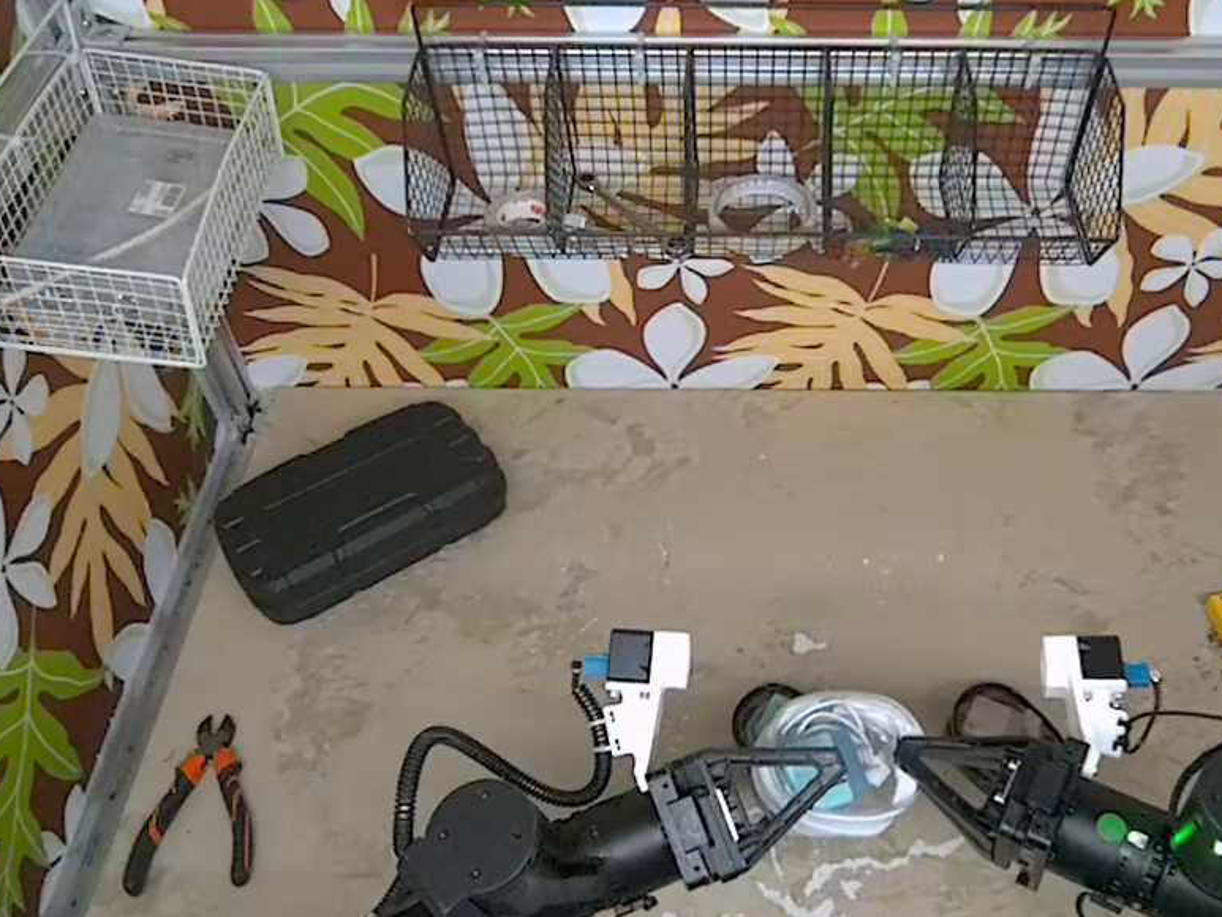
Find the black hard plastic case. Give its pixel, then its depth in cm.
(293, 536), 104.3 cm
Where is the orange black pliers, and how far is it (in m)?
(214, 735), 0.976 m
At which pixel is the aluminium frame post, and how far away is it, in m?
(70, 7), 0.904 m
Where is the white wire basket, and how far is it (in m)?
(97, 204), 0.869 m
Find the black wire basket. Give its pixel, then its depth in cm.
(936, 135), 99.2 cm
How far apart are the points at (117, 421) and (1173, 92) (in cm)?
97.4
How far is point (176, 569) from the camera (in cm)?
115.1
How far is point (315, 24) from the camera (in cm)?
94.2
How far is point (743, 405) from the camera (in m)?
1.239
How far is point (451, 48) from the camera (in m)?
0.929
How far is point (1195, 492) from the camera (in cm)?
117.7
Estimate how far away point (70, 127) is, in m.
0.912
